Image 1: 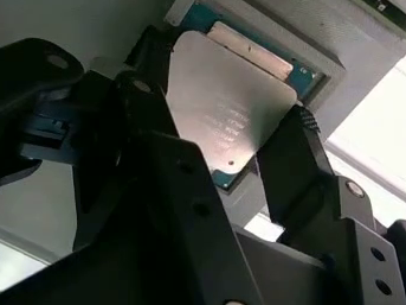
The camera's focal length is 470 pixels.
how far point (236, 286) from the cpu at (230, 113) roughly 8.6 centimetres
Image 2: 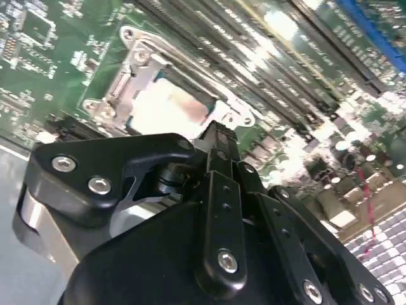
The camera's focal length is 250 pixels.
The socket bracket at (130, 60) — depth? roughly 15.3 centimetres
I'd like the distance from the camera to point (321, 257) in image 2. roughly 9.6 centimetres
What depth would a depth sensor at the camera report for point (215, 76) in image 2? roughly 16.2 centimetres
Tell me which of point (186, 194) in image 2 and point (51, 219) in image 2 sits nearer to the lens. point (51, 219) in image 2
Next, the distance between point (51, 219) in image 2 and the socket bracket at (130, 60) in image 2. roughly 11.3 centimetres
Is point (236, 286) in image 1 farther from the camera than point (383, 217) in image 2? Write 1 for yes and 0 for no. 0
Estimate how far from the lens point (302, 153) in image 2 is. roughly 19.6 centimetres
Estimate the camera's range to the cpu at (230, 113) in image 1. roughly 15.1 centimetres
